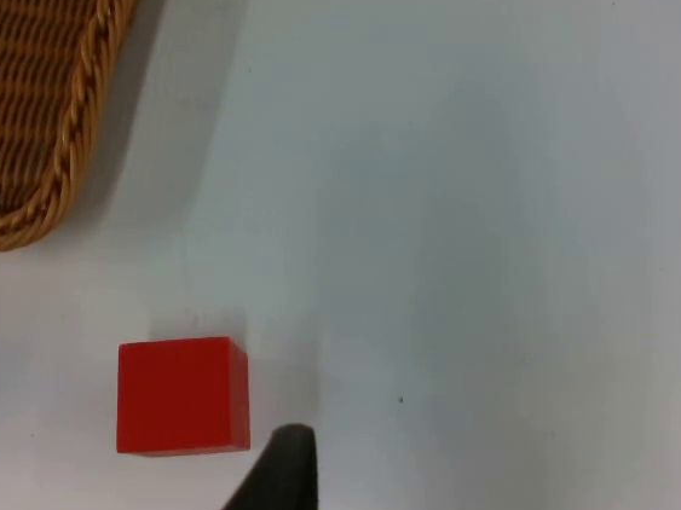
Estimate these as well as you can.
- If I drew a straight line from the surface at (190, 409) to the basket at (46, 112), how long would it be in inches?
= 7.7
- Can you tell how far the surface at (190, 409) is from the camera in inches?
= 12.4
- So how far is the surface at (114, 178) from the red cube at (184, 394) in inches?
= 5.8
